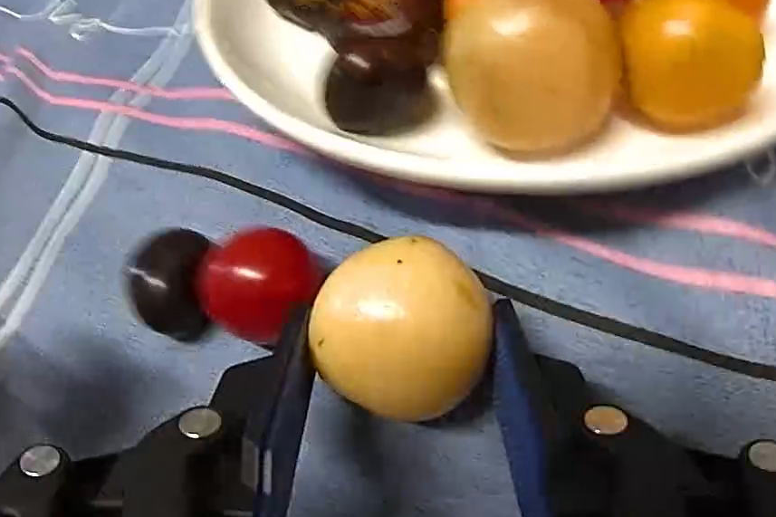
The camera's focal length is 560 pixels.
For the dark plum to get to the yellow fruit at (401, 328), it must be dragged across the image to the right.
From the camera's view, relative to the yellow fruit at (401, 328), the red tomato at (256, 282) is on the left.
